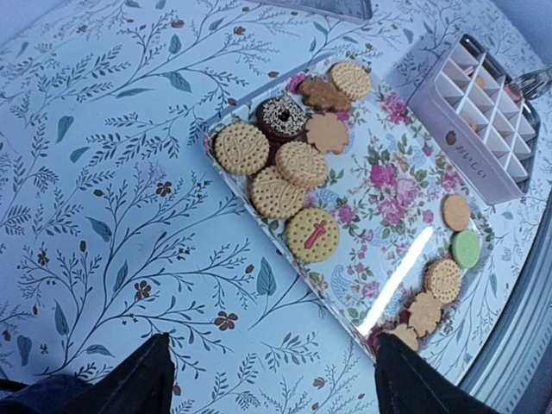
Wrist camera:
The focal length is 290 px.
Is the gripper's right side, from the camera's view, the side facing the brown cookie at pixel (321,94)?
yes
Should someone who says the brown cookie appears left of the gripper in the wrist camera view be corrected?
yes
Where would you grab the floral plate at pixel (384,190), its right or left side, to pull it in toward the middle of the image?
left
